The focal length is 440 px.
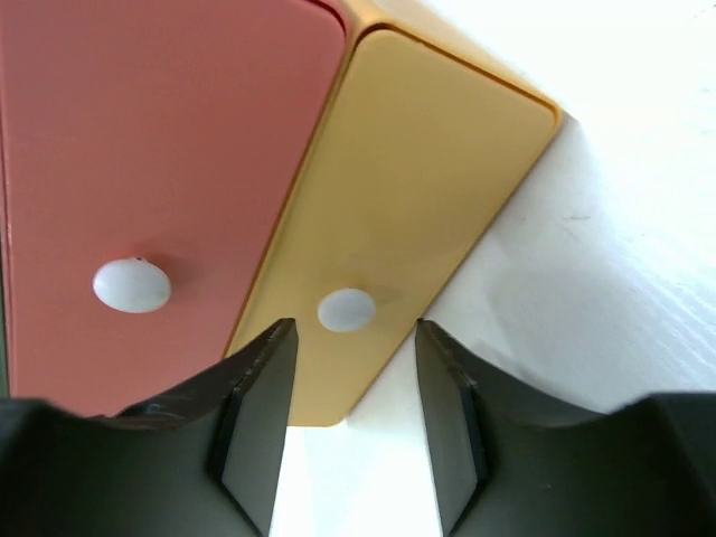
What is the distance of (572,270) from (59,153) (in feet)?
0.453

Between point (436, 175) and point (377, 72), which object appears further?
point (436, 175)

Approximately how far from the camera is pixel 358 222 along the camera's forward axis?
13.7 centimetres

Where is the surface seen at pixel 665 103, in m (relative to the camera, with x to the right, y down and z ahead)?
(0.079, -0.042, 0.111)

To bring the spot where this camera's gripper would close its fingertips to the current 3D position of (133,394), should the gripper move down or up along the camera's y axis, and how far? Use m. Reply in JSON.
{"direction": "down", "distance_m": 0.029}

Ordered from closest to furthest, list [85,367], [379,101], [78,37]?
[78,37] → [379,101] → [85,367]

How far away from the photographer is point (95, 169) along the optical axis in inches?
4.29

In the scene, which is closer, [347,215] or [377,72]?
[377,72]

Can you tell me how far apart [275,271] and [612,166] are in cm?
10.4

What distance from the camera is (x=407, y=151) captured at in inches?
4.84

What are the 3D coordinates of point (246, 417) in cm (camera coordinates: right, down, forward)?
(-2.1, 3.0, 8.6)

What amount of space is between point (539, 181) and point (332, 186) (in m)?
0.068

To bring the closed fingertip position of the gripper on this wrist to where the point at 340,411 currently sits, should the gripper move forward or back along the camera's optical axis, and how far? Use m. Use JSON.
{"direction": "forward", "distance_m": 0.070}

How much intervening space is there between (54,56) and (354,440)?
19.7 cm

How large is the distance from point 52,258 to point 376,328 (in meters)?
0.113

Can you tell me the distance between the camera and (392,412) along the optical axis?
195 millimetres

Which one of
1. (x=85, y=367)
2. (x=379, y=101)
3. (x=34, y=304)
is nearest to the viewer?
(x=379, y=101)

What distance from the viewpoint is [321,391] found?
0.203 m

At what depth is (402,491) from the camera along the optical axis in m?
0.179

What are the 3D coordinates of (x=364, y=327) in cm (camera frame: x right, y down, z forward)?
(0.4, 2.4, 17.6)

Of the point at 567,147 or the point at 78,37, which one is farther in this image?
the point at 567,147

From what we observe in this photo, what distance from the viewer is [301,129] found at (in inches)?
4.50

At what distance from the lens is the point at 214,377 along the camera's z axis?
92mm

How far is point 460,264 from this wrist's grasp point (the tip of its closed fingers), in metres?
0.050

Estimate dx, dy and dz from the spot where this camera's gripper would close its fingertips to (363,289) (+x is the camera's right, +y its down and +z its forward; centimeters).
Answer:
(0.3, -1.3, 0.8)

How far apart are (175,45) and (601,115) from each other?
115 millimetres

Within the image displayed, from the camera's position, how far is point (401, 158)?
12.4cm
